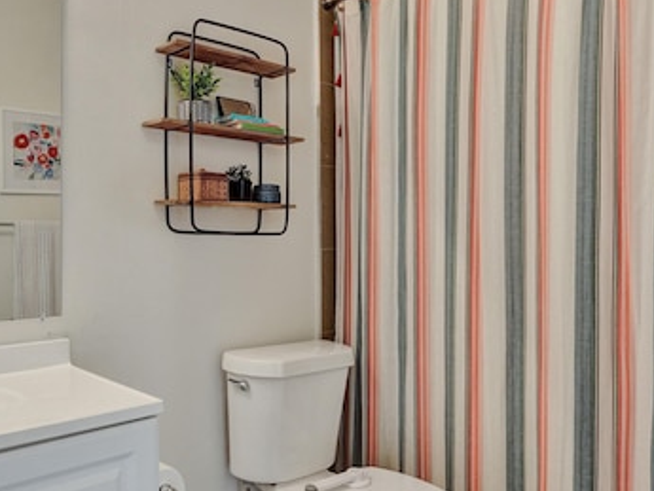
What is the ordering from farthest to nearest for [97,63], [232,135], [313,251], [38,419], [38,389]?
[313,251]
[232,135]
[97,63]
[38,389]
[38,419]

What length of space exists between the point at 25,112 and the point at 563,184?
133 cm

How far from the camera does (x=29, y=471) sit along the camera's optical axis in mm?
969

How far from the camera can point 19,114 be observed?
1.38 meters

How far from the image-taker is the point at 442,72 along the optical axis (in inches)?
73.2

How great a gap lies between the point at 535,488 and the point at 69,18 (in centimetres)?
167

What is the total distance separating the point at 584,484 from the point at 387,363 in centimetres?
61

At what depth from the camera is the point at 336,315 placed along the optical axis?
2183 mm

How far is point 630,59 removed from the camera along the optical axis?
1.53 metres

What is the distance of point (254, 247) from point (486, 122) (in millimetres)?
767

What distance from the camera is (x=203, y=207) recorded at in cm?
175

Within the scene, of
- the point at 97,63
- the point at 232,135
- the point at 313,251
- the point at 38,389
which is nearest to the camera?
the point at 38,389

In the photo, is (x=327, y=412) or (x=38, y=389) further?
(x=327, y=412)

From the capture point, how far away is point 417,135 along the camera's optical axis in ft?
6.33

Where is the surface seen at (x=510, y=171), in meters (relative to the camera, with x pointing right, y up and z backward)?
(0.49, 0.20, -1.74)

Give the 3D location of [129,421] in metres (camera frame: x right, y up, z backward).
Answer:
(-0.35, -0.31, -1.09)

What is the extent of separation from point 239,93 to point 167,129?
317mm

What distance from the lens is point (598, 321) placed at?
1.61m

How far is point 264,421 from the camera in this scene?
1.78m

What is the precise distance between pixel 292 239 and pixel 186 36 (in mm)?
735

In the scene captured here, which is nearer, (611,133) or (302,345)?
(611,133)

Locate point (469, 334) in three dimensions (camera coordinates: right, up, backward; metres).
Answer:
(0.39, -0.24, -1.84)
